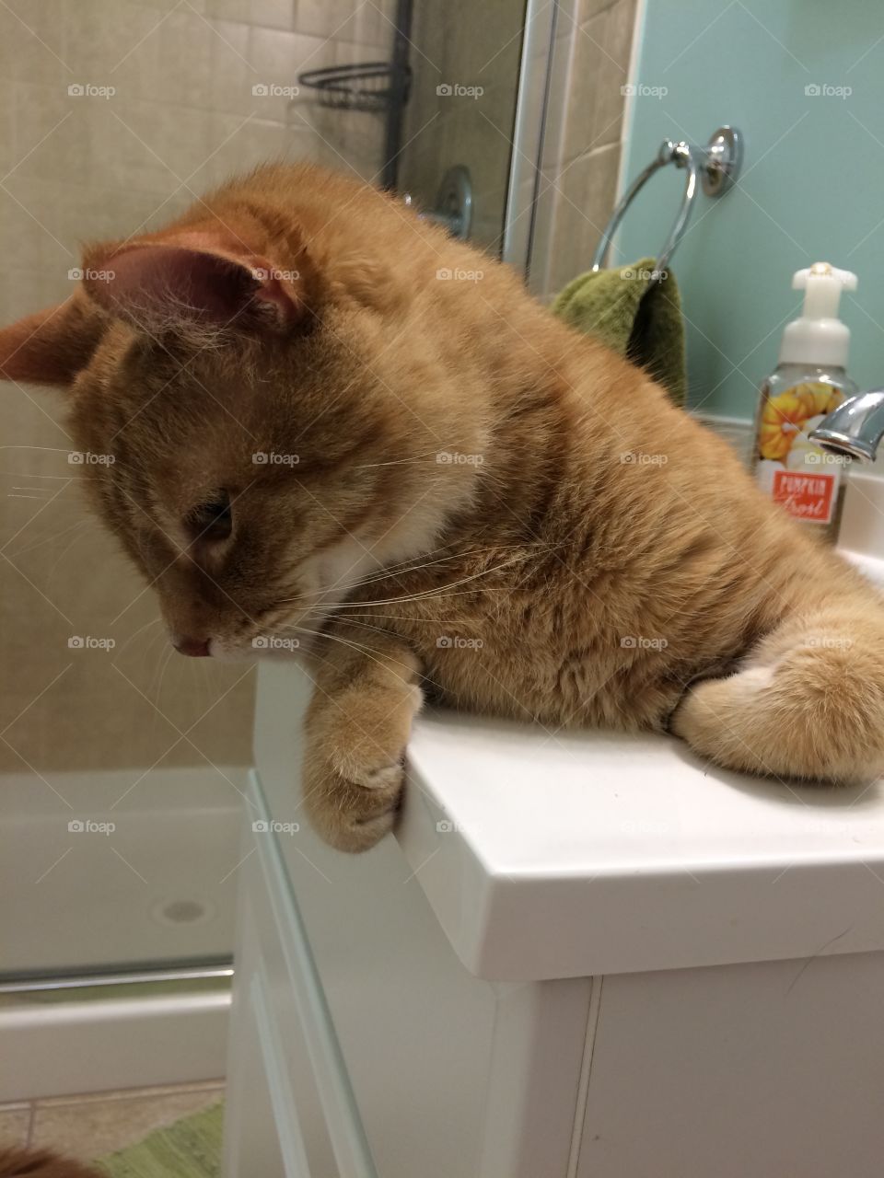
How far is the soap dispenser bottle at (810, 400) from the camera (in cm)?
82.6
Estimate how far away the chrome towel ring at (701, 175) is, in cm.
100.3
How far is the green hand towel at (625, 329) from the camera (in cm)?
95.5
